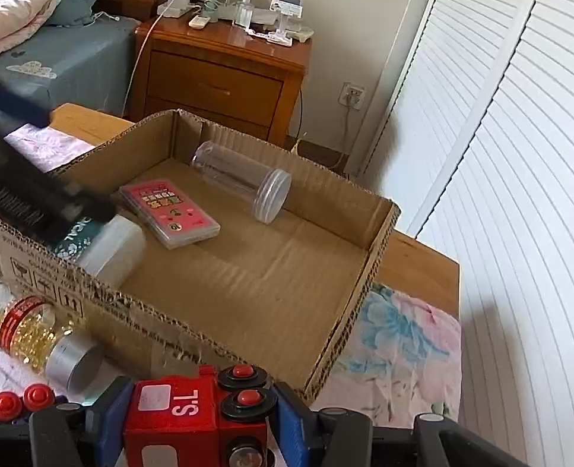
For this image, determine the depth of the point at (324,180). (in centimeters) 43.0 cm
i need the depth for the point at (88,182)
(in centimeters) 35.7 cm
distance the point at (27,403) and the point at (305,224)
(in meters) 0.315 m
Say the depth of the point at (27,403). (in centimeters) 20.6 cm
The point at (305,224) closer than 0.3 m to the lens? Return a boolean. false
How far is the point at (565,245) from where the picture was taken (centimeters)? 43.0 cm
